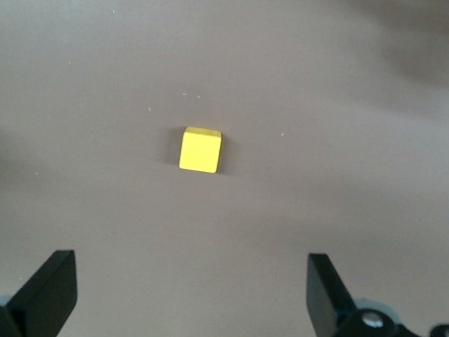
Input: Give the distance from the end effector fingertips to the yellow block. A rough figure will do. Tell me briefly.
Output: 357 millimetres, roughly.
